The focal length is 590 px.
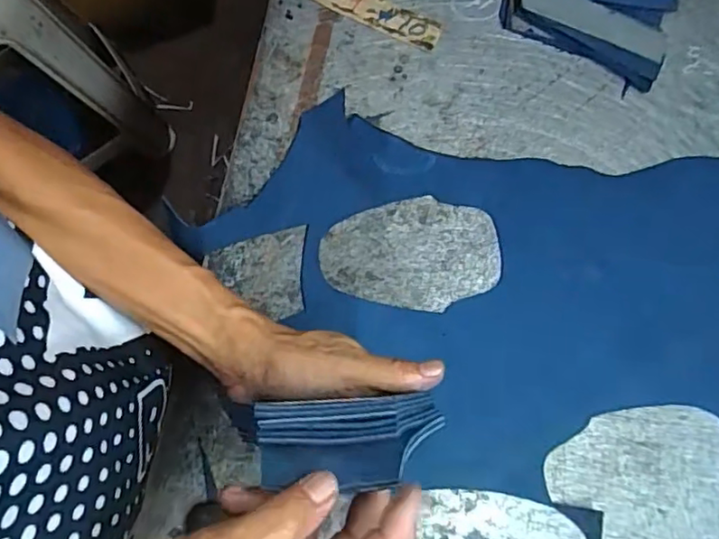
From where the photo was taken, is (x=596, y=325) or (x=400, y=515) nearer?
(x=400, y=515)

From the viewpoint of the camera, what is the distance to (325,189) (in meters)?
0.50

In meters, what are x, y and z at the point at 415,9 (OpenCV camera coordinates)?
(0.051, -0.241, 0.533)

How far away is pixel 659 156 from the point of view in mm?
526

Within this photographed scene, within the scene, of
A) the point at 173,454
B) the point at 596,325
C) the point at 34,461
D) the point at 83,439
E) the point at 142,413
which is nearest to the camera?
the point at 34,461

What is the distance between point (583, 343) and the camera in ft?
1.63

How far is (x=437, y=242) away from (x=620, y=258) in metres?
0.15

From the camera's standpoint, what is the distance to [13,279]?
0.984ft

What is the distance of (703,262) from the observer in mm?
503

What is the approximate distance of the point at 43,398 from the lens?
281 millimetres

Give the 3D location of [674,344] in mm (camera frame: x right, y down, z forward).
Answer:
(248, 57, 499)

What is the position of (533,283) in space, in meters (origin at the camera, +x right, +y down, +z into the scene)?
(0.141, 0.010, 0.502)

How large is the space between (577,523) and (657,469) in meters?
0.07

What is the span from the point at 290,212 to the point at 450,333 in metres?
0.16

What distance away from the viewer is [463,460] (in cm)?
46.6

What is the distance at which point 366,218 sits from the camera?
498 millimetres

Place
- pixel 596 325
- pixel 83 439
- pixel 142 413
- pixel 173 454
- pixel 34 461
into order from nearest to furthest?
pixel 34 461, pixel 83 439, pixel 142 413, pixel 173 454, pixel 596 325

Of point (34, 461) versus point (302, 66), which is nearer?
point (34, 461)

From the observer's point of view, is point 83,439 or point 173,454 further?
point 173,454

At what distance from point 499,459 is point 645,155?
0.932 ft

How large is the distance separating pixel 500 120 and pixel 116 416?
38.5cm

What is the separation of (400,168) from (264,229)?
0.13m

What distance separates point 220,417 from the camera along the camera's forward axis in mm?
462
